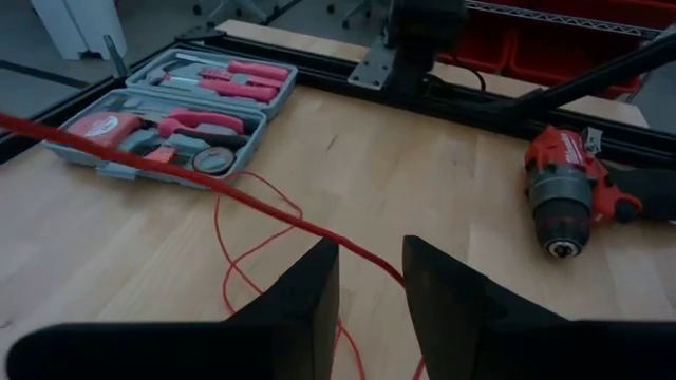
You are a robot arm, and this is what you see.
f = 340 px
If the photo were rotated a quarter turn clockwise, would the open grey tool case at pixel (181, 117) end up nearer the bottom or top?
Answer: Top.
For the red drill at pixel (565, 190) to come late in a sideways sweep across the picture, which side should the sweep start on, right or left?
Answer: Left.
